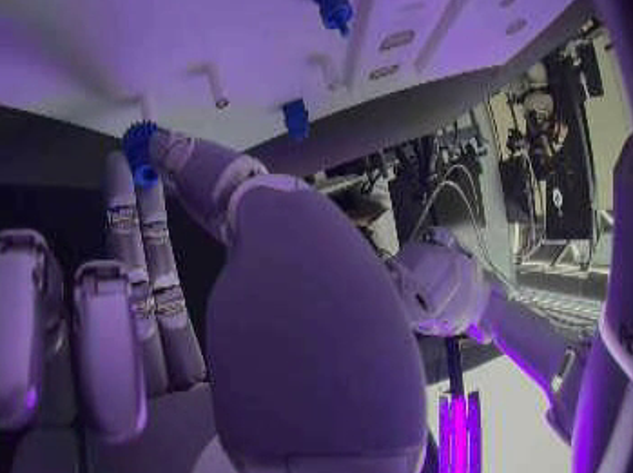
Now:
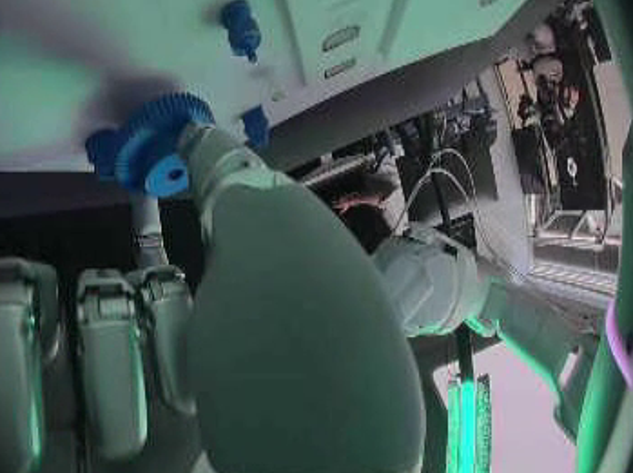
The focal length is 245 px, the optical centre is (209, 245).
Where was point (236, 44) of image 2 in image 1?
[327, 16]
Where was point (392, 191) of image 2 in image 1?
[381, 213]
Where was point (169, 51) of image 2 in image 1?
[255, 9]
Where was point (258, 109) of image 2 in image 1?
[300, 102]
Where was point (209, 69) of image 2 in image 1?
[278, 43]
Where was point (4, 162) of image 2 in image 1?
[32, 101]
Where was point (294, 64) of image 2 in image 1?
[347, 60]
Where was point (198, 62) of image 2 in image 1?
[273, 32]
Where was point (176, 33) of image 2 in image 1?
out of view
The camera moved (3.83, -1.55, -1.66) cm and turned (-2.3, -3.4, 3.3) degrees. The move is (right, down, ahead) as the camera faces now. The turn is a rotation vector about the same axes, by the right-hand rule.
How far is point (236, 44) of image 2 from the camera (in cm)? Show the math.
In image 1: (327, 16)
Lens distortion: too large to triangulate
Depth by eye ≈ 8.8 cm
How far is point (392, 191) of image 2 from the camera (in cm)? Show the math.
In image 1: (381, 213)
Lens distortion: too large to triangulate
Depth by eye ≈ 143.0 cm
